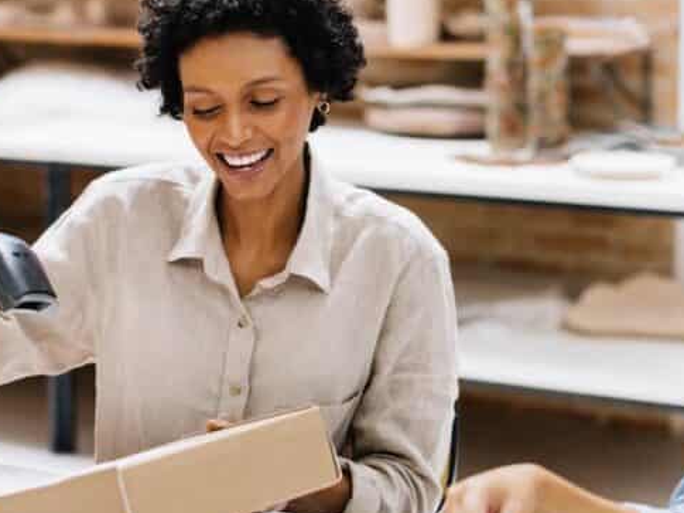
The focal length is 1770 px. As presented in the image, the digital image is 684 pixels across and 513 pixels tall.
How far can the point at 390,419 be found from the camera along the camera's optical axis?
211 cm

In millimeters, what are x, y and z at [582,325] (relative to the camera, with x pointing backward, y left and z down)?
(-4010, -545, 157)

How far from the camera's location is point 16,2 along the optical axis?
520 centimetres

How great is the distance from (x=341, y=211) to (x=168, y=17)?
1.04ft

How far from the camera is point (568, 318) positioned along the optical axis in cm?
406

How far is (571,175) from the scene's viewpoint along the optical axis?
146 inches

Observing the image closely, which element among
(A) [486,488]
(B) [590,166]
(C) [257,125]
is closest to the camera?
(A) [486,488]

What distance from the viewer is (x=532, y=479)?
1684 millimetres

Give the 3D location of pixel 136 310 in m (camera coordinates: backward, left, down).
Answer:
(-2.16, 0.25, 0.07)

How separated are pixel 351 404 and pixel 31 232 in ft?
10.3

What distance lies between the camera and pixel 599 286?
425cm

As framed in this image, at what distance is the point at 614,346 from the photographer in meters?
3.91

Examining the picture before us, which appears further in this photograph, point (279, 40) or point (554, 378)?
point (554, 378)

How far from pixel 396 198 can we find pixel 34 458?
109cm

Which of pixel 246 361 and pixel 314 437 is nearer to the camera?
pixel 314 437

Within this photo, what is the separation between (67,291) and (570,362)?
179 cm

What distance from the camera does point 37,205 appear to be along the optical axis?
528 centimetres

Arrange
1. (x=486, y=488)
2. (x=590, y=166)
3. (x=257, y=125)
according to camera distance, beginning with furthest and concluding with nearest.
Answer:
(x=590, y=166)
(x=257, y=125)
(x=486, y=488)

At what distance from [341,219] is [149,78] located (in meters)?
0.31

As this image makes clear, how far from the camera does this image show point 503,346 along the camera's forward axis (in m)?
3.90

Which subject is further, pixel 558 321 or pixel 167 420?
pixel 558 321

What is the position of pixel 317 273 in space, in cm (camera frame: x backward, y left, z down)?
(-212, 3, 2)

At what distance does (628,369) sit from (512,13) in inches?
31.8
